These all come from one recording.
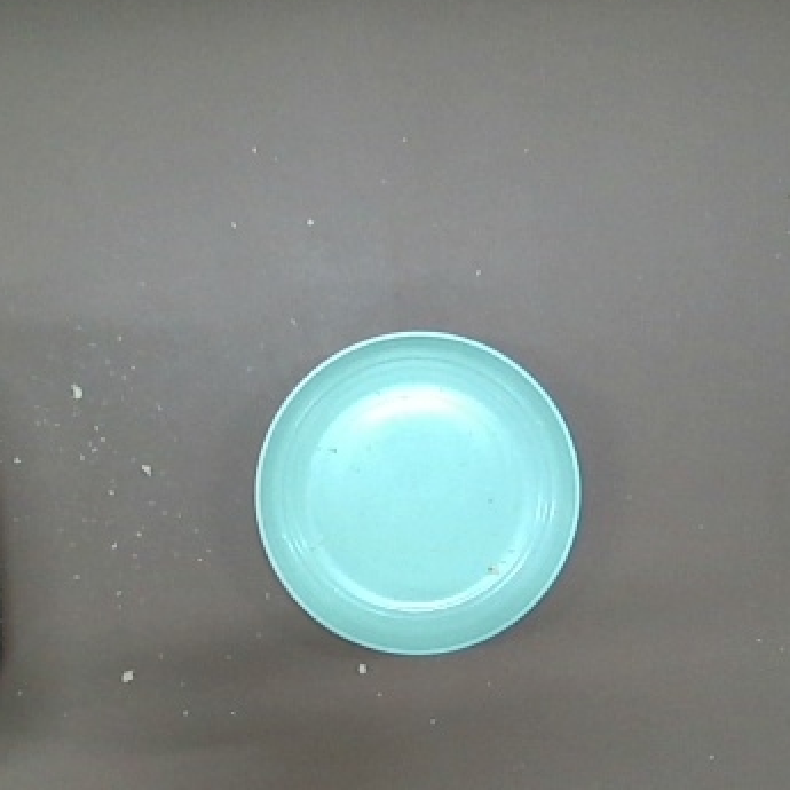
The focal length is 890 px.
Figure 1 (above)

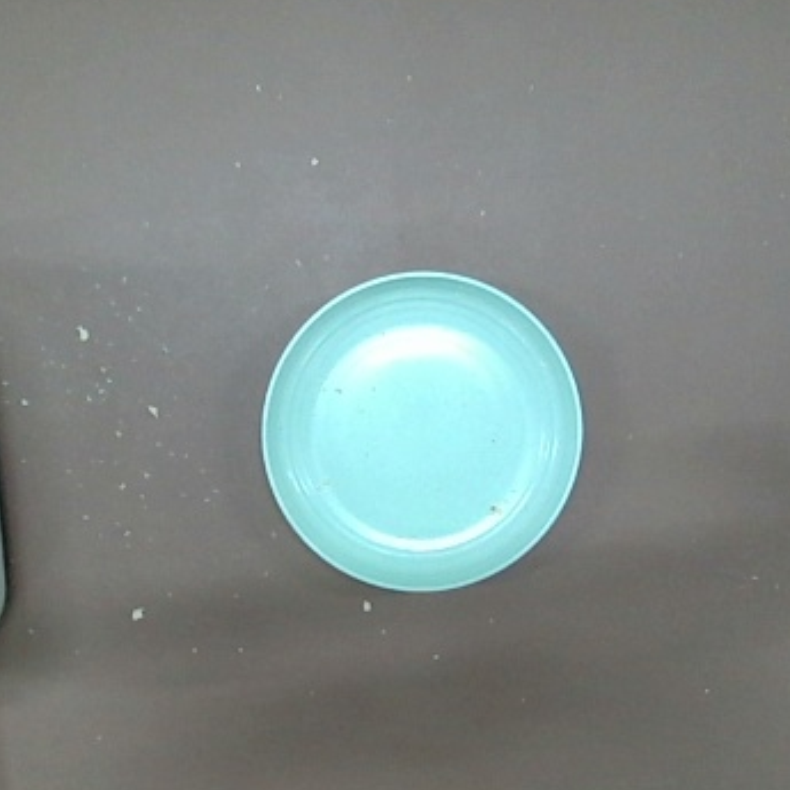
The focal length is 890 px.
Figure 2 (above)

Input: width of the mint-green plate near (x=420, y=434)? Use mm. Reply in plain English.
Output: Side to side, the width of the mint-green plate near (x=420, y=434) is about 199 millimeters.
